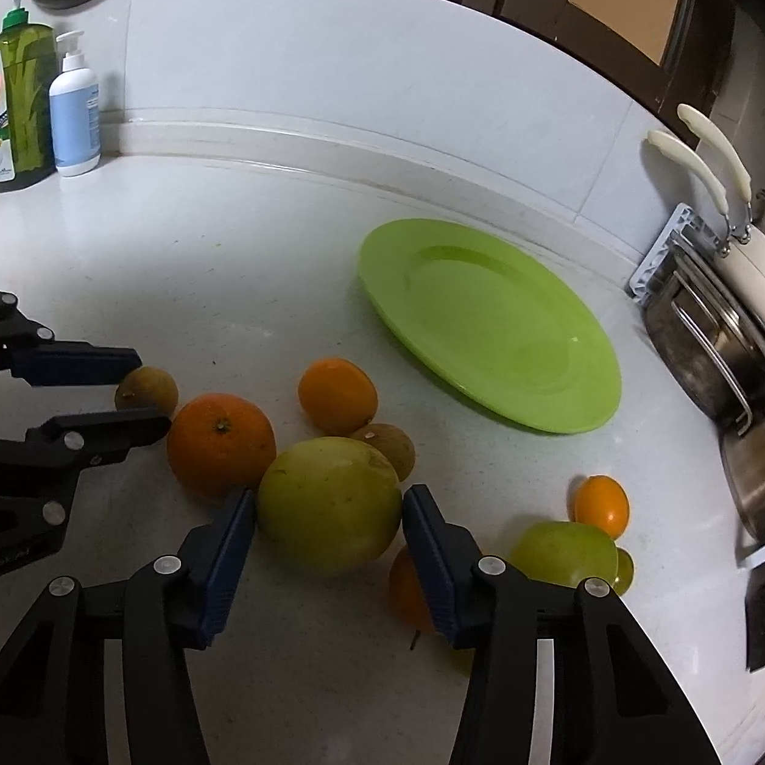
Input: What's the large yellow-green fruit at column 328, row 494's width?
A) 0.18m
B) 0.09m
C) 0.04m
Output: C) 0.04m
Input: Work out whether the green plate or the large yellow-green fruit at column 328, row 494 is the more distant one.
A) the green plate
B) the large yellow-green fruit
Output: A) the green plate
